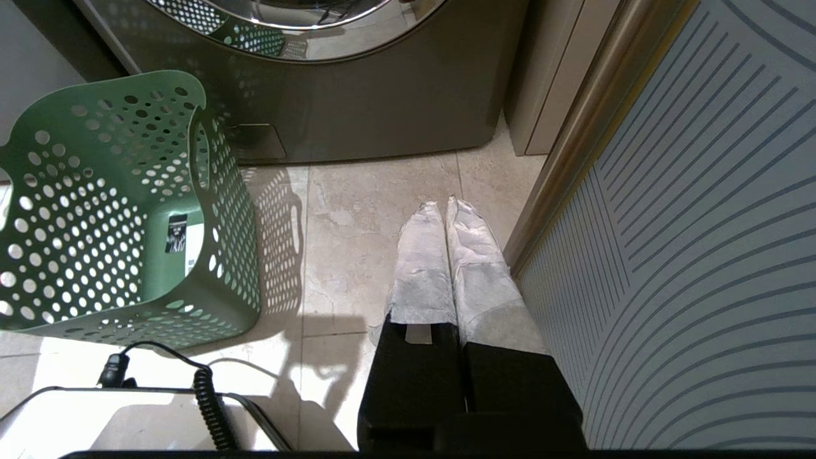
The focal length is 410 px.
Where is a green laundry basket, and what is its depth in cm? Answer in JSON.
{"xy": [95, 190], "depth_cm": 71.0}
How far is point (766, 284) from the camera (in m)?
0.213
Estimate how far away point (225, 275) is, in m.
0.586
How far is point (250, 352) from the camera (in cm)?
74.0
